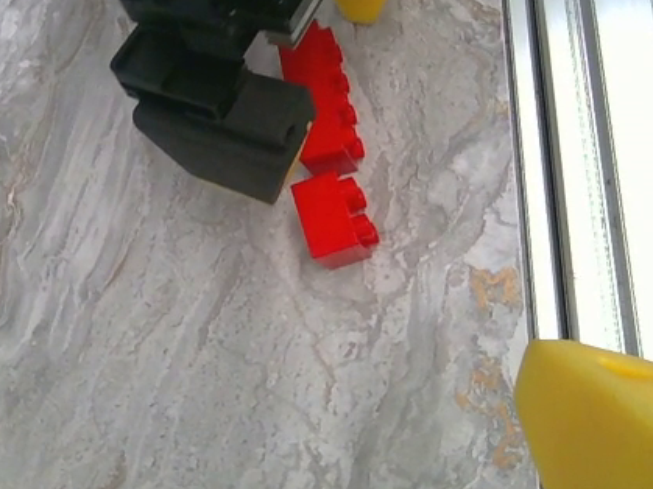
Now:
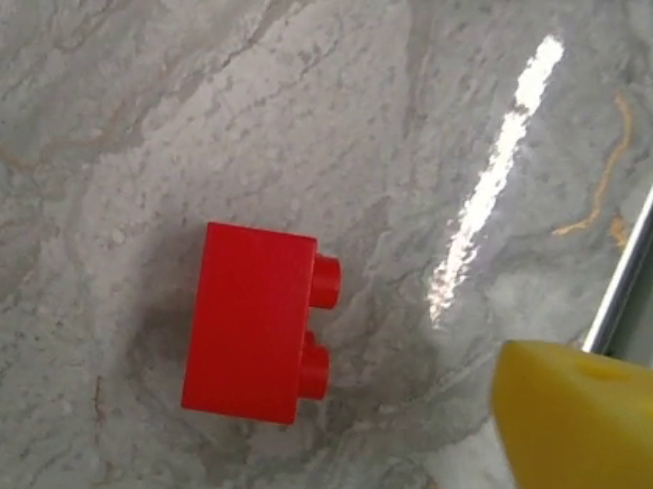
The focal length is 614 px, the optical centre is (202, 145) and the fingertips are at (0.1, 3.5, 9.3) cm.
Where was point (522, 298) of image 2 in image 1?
[471, 161]
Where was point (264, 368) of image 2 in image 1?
[337, 227]
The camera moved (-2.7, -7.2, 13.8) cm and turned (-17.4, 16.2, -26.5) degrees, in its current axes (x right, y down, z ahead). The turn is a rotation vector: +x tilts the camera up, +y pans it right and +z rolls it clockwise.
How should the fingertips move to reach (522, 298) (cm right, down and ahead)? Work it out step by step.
In image 1: (471, 161)
Lens distortion: small
Without the rotation = (471, 161) rotated by (17.4, -16.2, 26.5) degrees = (298, 56)
Disparity in y = 56 − 298 = -242 px
Pixels from centre = 56 − 145 = -89 px
Depth = (focal length × move down − pixels from centre × move ahead) / disparity = (614 × (-7.2) − (-89) × 13.8) / (-242) = (-4420.8 − (-1228.2)) / (-242) = -3192.6 / (-242) = 13.2 cm
Right of the camera = (x − centre x) × depth / focal length = (522 − 202) × 13.2 / 614 = 6.9 cm
Down from the camera = (y − centre y) × depth / focal length = (298 − 145) × 13.2 / 614 = 3.3 cm
Offset = (right, down, depth) − fingertips = (6.9, 3.3, 13.2) − (0.1, 3.5, 9.3) = (6.8, -0.2, 3.9) cm
Between the fingers? no
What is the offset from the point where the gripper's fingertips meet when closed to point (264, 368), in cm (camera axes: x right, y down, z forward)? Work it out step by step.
In image 1: (337, 227)
Lens distortion: small
Without the rotation = (337, 227) rotated by (17.4, -16.2, 26.5) degrees = (159, 56)
Disparity in y = 56 − 368 = -312 px
Pixels from centre = 56 − 145 = -89 px
Depth = (focal length × move down − pixels from centre × move ahead) / disparity = (614 × (-7.2) − (-89) × 13.8) / (-312) = (-4420.8 − (-1228.2)) / (-312) = -3192.6 / (-312) = 10.2 cm
Right of the camera = (x − centre x) × depth / focal length = (264 − 202) × 10.2 / 614 = 1.0 cm
Down from the camera = (y − centre y) × depth / focal length = (368 − 145) × 10.2 / 614 = 3.7 cm
Offset = (right, down, depth) − fingertips = (1.0, 3.7, 10.2) − (0.1, 3.5, 9.3) = (0.9, 0.2, 0.9) cm
Between the fingers? maybe
